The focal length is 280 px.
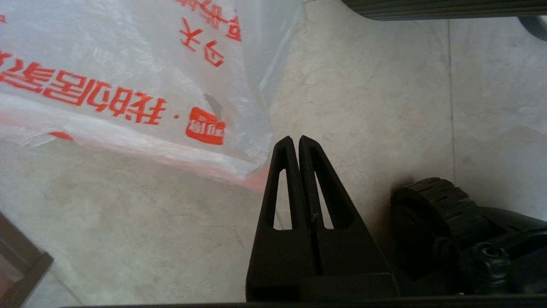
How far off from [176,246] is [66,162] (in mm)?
183

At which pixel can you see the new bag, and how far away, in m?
[127, 84], 0.242 m

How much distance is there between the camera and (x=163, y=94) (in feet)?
0.810

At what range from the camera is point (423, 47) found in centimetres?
39.6

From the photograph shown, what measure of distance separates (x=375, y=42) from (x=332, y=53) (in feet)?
0.209

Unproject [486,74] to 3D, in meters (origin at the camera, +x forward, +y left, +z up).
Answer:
(0.424, -0.322, 0.123)

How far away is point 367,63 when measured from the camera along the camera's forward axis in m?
0.378

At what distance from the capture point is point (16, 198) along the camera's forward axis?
360 mm

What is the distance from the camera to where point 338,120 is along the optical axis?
38.8cm

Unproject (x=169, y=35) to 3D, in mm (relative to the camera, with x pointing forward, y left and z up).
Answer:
(235, 88, 101)

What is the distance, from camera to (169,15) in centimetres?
22.5

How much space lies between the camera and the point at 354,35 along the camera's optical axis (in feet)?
1.196

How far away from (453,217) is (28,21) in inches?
18.47

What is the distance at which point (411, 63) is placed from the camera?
0.395 meters

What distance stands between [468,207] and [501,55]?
255mm

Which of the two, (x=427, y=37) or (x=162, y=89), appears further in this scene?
(x=427, y=37)

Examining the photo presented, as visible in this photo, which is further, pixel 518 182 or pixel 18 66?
pixel 518 182

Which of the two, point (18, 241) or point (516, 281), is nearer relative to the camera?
point (516, 281)
